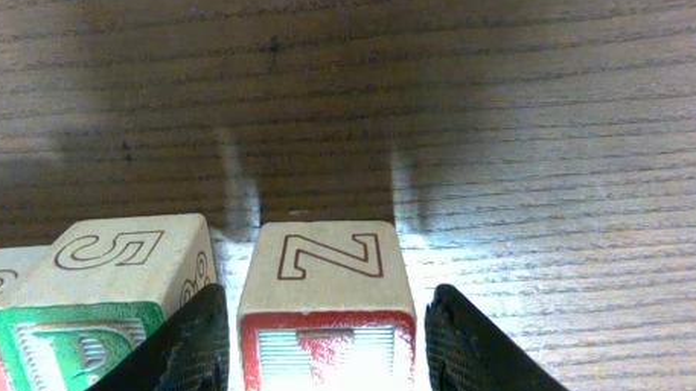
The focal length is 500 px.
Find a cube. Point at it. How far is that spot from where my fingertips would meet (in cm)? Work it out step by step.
Where the fingertips would meet: at (318, 314), depth ≈ 9.5 cm
Cube: at (328, 305), depth ≈ 8.0 cm
Forward = object depth - fingertip depth = 8.0 - 9.5 = -1.5 cm
Right of the fingertips ≈ 0.2 cm
Down from the fingertips ≈ -0.7 cm
Straight-line distance = sqrt(forward^2 + right^2 + down^2) = sqrt((-1.5)^2 + 0.2^2 + (-0.7)^2) = 1.7 cm
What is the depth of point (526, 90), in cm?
9.8
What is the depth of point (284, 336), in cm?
8.0
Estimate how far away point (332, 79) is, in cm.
9.8
